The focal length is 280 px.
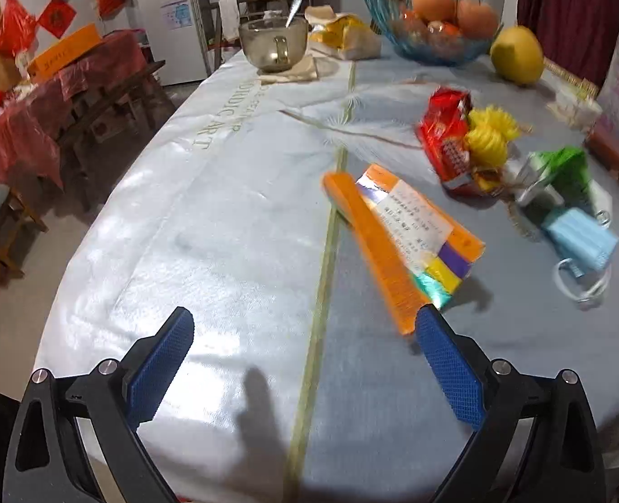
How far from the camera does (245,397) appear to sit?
0.419ft

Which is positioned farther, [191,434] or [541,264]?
[541,264]

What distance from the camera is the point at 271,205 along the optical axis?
20.0cm

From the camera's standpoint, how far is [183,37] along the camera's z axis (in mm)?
1587

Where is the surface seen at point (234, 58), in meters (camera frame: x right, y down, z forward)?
(-0.140, -0.359, 0.416)

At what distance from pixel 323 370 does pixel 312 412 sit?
0.02 m

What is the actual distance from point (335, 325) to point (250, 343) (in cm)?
4.8

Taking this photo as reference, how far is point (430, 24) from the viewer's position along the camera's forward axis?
0.33 m

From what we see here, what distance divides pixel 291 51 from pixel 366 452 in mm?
435

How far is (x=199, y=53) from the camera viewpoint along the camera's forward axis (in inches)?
68.34

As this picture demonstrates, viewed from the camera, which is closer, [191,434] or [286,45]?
[191,434]

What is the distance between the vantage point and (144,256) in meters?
0.18

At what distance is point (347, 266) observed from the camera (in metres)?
0.17

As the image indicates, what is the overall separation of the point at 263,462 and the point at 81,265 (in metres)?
0.20

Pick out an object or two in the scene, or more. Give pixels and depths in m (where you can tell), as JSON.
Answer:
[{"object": "grey-blue tablecloth", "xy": [237, 221], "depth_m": 0.193}, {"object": "glass mug", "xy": [273, 43]}, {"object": "blue face mask", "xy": [581, 242]}, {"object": "yellow pomelo", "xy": [517, 54]}, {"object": "orange carton", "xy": [400, 235]}, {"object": "green packet", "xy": [569, 174]}]

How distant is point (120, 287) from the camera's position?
16.4 centimetres

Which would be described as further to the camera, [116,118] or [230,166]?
[116,118]

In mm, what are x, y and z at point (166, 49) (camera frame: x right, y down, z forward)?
(-1228, -1700, 1670)
